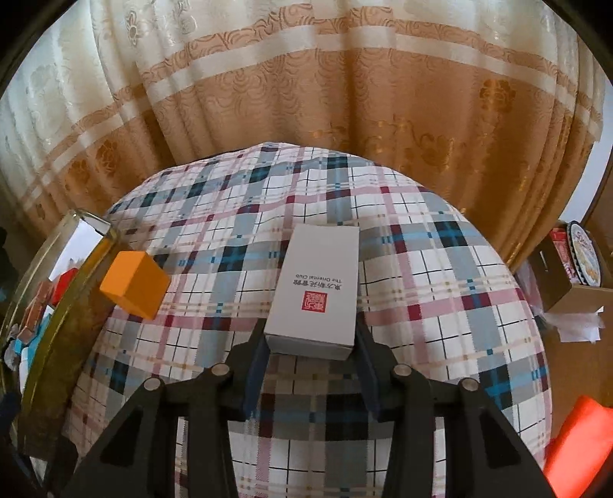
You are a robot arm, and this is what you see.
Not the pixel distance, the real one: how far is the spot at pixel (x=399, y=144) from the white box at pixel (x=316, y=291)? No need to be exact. 38 cm.
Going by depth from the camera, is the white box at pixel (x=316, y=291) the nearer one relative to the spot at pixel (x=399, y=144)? Yes.
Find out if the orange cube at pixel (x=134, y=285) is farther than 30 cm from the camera No.
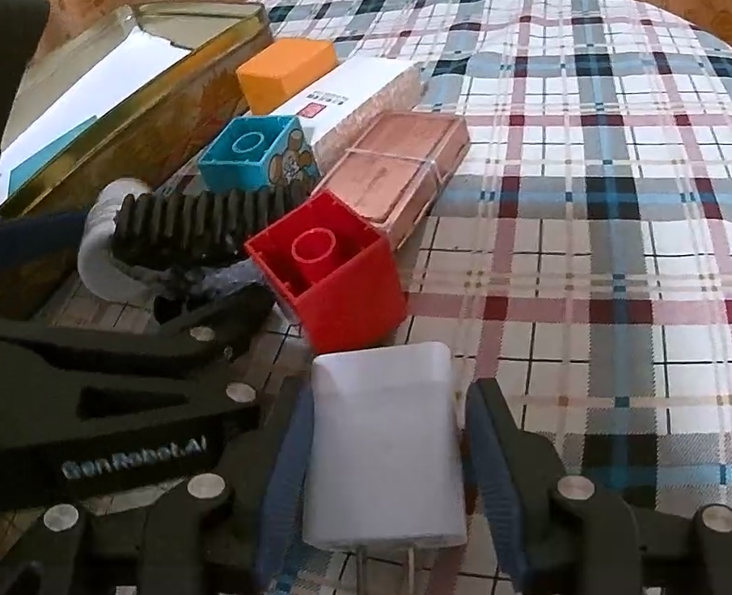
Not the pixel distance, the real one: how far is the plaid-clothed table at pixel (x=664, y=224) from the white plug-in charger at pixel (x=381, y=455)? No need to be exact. 13 cm.
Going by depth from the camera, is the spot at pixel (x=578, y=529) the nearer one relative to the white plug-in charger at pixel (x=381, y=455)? Yes.
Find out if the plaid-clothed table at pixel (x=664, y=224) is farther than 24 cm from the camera No.
